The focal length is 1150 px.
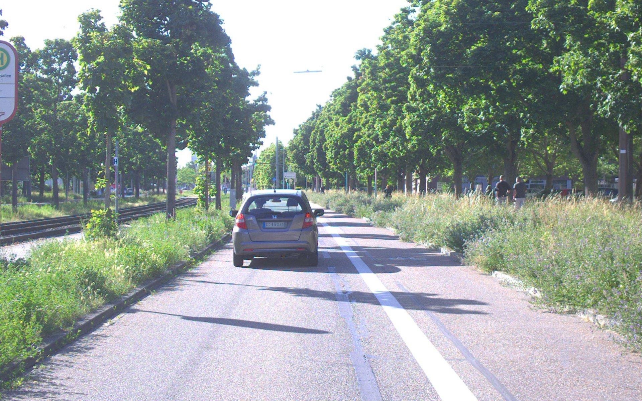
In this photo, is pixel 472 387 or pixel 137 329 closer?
pixel 472 387

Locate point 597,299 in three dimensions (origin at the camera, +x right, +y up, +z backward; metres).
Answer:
(3.10, -1.13, -12.73)

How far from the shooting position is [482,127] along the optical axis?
45295mm

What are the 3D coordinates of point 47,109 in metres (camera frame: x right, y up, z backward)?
(-14.96, 4.74, -63.11)

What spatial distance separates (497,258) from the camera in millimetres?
19089

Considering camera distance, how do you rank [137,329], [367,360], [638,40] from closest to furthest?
1. [367,360]
2. [137,329]
3. [638,40]

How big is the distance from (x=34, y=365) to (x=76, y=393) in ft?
1.84

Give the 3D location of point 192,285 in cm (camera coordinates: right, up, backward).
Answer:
(-199, -140, -1807)

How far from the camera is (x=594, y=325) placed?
12.7 m

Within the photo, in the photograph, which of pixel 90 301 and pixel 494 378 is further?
pixel 90 301

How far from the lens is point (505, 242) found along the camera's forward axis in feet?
62.4

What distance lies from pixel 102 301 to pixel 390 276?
7.46 m

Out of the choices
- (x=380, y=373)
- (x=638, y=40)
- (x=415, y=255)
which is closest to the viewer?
(x=380, y=373)

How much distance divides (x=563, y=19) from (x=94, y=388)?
26.4 metres

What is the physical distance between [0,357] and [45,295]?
101 inches

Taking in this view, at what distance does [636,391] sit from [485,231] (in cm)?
1484

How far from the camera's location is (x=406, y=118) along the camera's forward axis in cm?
6593

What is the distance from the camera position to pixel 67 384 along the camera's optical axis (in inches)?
350

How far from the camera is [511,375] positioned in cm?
944

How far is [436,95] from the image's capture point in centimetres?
5394

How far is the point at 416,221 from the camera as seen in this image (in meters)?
36.7

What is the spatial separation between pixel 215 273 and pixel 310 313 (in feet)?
22.5

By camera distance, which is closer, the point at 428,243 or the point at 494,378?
the point at 494,378
